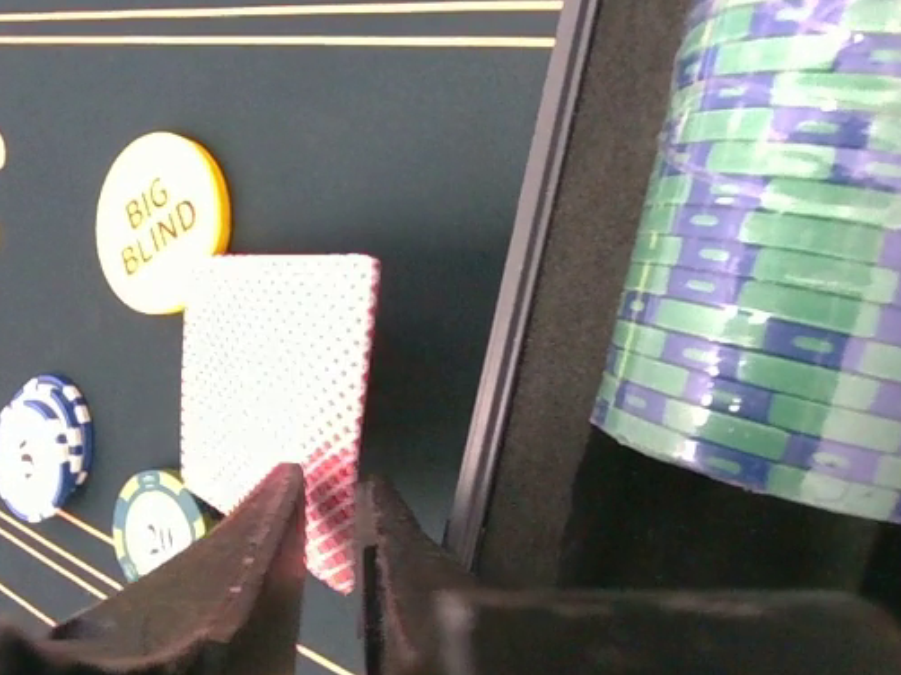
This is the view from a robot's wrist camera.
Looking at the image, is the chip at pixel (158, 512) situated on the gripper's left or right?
left
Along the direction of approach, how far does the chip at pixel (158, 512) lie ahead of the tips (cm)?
about 3.2 centimeters
